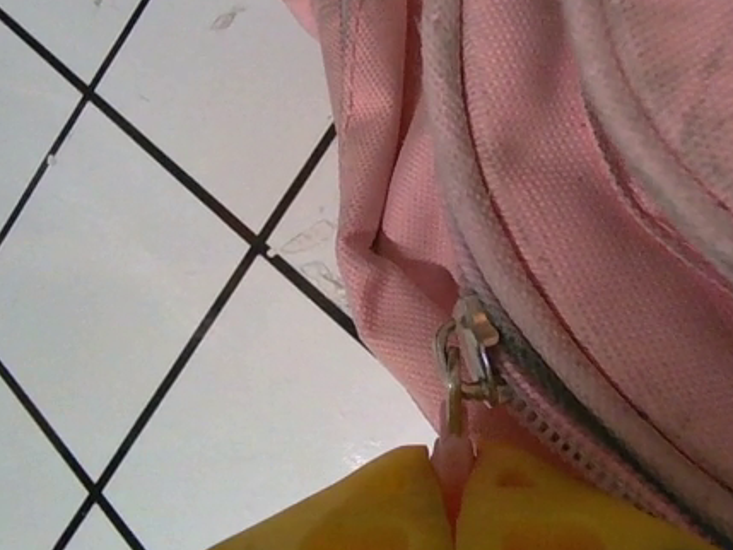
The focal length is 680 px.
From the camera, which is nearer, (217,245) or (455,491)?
(455,491)

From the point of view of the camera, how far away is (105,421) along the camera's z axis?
23.5cm

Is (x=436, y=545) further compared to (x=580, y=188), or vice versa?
(x=580, y=188)

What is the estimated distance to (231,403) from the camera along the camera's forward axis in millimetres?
212

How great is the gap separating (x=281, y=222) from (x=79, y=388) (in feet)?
0.312

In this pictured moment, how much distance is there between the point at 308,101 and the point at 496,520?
16.4cm

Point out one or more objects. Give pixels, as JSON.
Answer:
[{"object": "student bag", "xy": [708, 77]}]

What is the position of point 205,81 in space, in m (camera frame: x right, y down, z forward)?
(-0.054, -0.066, 0.230)

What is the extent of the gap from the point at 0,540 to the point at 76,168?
0.133 metres

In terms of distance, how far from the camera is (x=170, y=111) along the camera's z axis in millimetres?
236

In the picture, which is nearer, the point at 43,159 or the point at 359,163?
the point at 359,163

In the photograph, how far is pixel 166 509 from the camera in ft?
0.721

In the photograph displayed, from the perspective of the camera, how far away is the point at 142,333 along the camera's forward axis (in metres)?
0.232

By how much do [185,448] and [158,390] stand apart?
21mm

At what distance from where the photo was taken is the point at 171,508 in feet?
0.717

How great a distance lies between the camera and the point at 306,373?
7.91 inches

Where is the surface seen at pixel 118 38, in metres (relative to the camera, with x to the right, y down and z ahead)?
(-0.090, -0.087, 0.252)

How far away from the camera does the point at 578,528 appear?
0.229ft
